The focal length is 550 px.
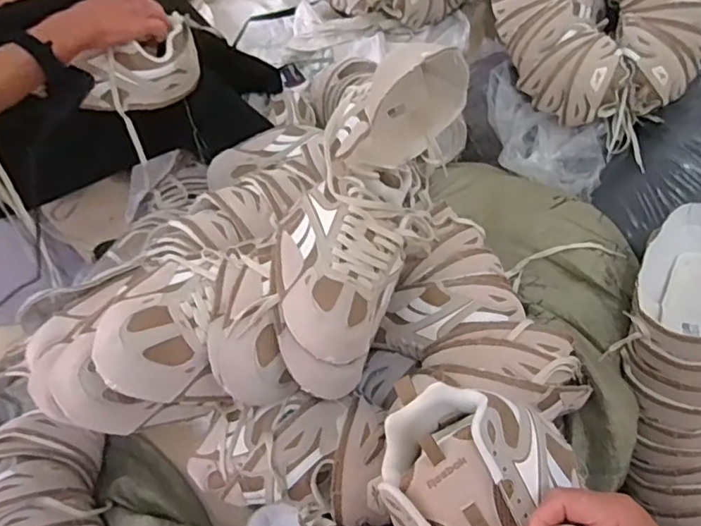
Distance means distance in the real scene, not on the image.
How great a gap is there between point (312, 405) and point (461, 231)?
285 mm

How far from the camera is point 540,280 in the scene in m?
0.751

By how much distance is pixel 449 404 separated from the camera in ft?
1.439

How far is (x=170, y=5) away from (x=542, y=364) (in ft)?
2.575

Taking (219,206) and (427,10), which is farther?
(427,10)

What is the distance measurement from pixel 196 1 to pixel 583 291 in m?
1.214

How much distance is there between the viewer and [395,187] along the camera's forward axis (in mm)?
706

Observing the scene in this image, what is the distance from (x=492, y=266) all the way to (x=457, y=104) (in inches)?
7.76

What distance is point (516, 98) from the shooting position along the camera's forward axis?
106.2 centimetres

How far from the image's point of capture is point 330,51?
52.24 inches

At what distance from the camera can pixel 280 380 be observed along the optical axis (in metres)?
0.561

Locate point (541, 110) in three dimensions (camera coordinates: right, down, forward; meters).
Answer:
(0.357, -0.279, 1.017)

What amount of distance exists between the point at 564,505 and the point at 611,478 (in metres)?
0.359

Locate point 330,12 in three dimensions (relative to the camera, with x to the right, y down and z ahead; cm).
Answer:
(-3.2, -56.2, 135.5)

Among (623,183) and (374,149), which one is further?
(623,183)

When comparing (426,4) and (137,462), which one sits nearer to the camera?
(137,462)

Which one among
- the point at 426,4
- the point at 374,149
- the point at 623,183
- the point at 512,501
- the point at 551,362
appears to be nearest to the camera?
the point at 512,501

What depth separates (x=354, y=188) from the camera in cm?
60.7

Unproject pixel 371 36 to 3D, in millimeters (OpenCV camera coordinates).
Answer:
(59, -504, 1323)

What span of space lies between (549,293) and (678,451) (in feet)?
0.859

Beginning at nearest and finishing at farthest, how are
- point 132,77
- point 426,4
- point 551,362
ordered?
1. point 551,362
2. point 132,77
3. point 426,4

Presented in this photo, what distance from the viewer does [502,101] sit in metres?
1.070

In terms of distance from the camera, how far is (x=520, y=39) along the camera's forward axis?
3.429ft
